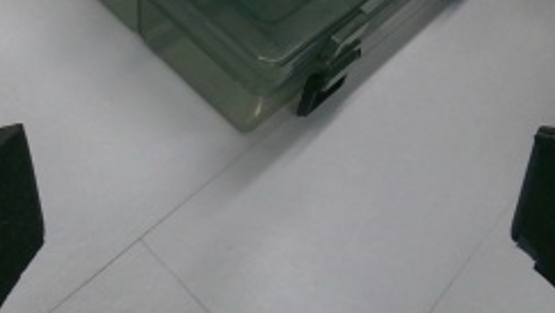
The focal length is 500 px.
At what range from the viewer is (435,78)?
0.242 meters

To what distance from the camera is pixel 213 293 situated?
0.168 m

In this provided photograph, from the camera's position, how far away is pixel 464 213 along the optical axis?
210 mm

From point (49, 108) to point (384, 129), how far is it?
0.139 m

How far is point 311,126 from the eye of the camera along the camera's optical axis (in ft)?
0.695

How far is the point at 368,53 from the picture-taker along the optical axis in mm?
240

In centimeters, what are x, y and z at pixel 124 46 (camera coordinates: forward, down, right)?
(20.9, -4.6, -6.5)

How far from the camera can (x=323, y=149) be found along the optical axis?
0.208 meters

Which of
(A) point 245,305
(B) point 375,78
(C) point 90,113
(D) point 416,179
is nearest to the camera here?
(A) point 245,305

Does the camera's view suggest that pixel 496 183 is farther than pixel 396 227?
Yes

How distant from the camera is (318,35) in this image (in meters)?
0.174

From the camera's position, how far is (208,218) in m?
0.181

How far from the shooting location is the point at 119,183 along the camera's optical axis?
179 millimetres

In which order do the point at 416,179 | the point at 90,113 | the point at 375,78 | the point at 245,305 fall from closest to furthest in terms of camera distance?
the point at 245,305 < the point at 90,113 < the point at 416,179 < the point at 375,78

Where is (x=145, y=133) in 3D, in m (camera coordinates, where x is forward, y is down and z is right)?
(0.192, -0.009, -0.052)

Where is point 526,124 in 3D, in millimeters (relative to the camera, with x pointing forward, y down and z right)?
(242, -15, 116)

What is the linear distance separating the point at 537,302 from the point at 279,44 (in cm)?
14.2

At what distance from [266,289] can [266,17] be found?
0.094m

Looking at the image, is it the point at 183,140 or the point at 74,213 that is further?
the point at 183,140

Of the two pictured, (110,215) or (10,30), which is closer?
(110,215)

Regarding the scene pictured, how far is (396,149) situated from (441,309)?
68 mm

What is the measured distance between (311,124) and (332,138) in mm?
10

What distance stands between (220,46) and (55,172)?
75mm
